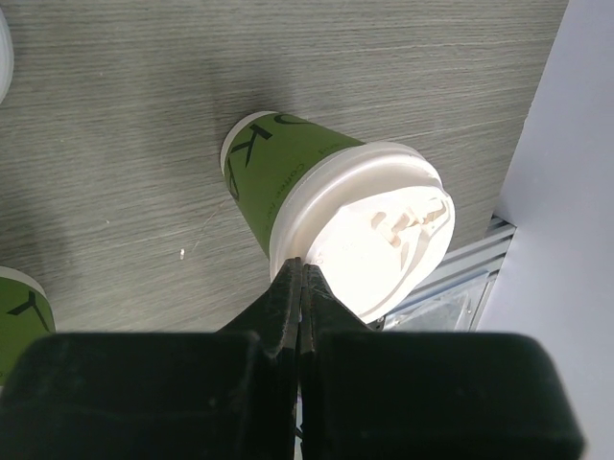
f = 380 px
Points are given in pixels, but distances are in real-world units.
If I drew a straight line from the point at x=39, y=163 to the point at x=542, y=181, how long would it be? A string stretched from the point at x=39, y=163 to the point at x=542, y=181 would measure 18.8 inches.
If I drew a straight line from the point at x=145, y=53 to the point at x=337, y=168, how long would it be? A string stretched from the point at x=145, y=53 to the point at x=337, y=168 would measure 4.9 inches.
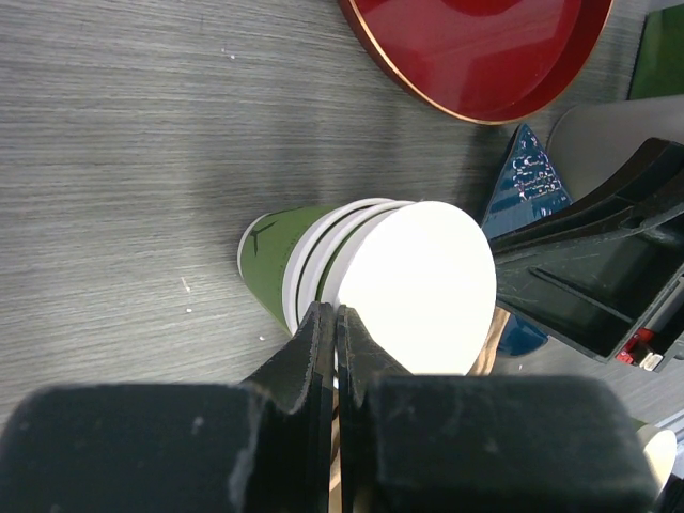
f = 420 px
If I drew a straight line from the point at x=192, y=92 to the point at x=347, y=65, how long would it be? A string stretched from the point at x=192, y=92 to the point at x=347, y=65 would measure 4.3 inches.
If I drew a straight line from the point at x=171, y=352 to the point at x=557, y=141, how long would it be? A string stretched from the point at x=171, y=352 to the point at x=557, y=141 would measure 15.3 inches.
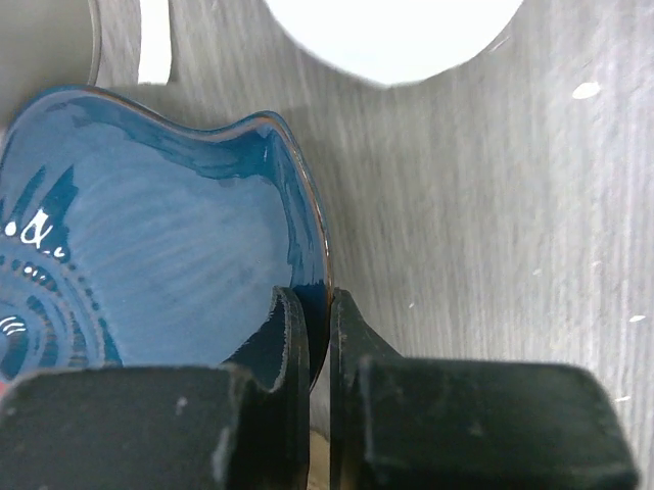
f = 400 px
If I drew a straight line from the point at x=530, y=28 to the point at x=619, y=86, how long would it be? A string stretched from the point at x=530, y=28 to the point at x=619, y=86 would measure 1.2 inches.
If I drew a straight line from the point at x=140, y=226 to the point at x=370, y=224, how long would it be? A string stretched from the point at x=140, y=226 to the point at x=370, y=224 would measure 4.4 inches.
